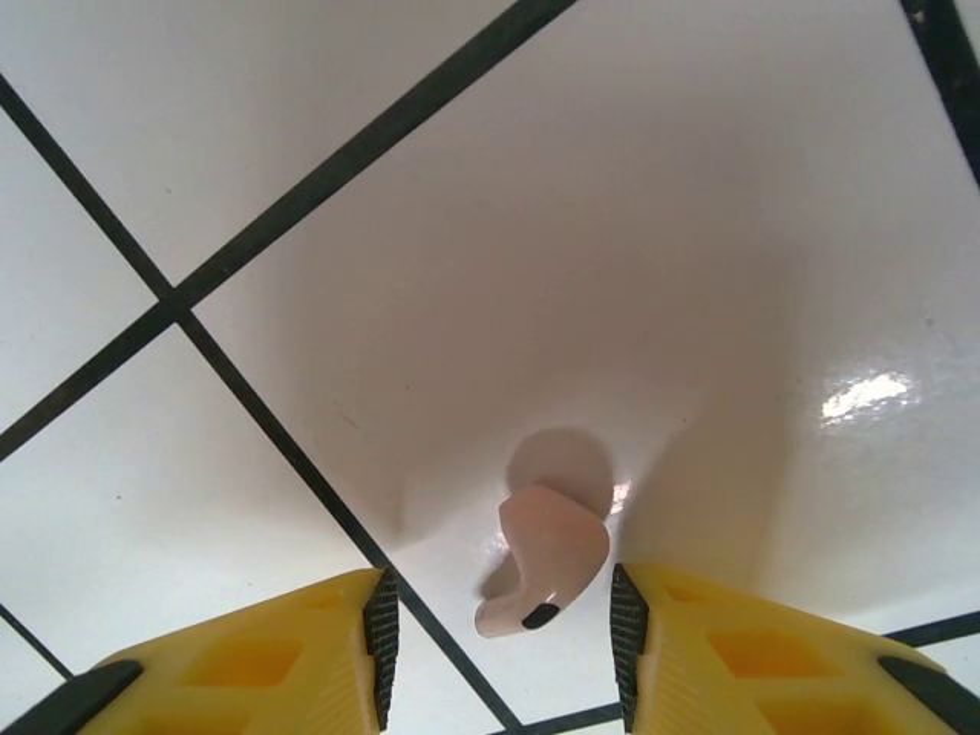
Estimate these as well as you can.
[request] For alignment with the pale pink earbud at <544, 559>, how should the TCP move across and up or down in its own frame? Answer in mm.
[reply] 6 right, 9 up
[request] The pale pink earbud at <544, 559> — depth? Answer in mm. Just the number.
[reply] 88
